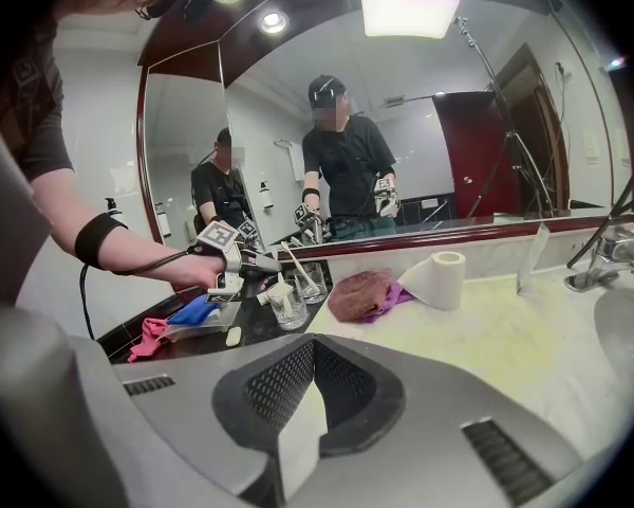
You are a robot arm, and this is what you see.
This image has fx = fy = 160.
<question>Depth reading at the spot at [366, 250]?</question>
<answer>39.8 cm</answer>
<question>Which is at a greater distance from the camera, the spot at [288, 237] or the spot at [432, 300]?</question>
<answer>The spot at [288, 237]</answer>
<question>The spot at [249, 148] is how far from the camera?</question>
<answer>87.0 cm</answer>
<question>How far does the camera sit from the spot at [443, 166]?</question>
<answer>170.0 cm</answer>
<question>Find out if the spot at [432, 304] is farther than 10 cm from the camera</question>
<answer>Yes</answer>
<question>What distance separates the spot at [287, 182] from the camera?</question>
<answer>120.9 cm</answer>
